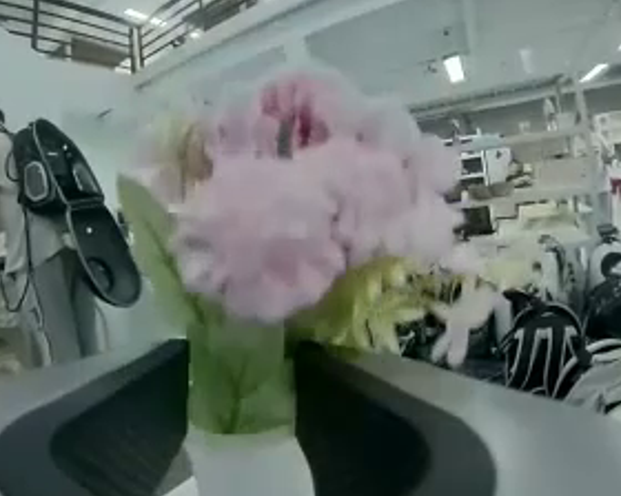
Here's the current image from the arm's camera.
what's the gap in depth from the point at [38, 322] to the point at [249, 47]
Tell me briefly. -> 1.73 metres behind.
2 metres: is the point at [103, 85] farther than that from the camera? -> yes
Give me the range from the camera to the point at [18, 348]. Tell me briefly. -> About 1.21 metres from the camera.
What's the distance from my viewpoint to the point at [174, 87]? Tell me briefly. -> 3.34 metres from the camera.
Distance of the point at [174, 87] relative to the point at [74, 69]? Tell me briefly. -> Estimated: 1.45 metres.
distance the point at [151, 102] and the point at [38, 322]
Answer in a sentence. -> I'd say 3.40 metres.
